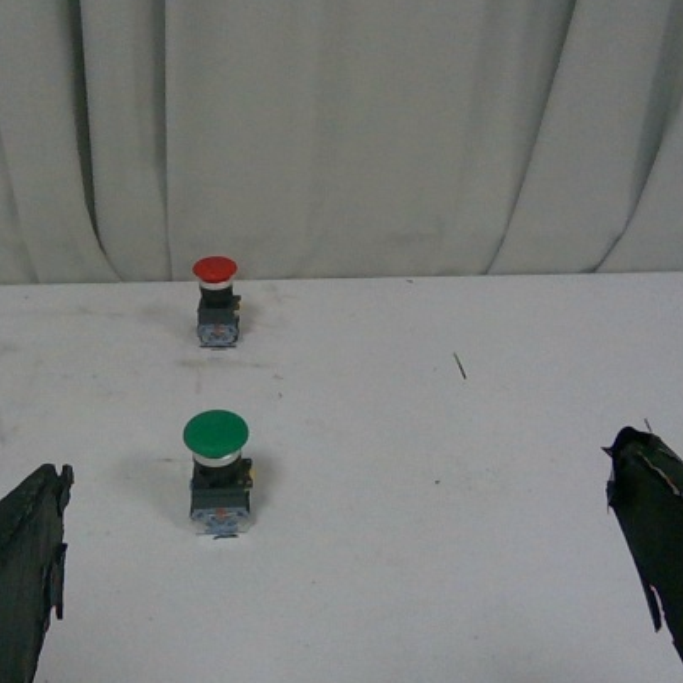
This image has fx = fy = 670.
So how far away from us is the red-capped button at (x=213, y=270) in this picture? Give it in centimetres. 57.6
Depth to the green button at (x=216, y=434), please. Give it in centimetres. 39.4
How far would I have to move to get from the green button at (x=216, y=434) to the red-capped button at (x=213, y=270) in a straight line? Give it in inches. 8.4
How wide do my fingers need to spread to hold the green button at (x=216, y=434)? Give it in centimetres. 3.7
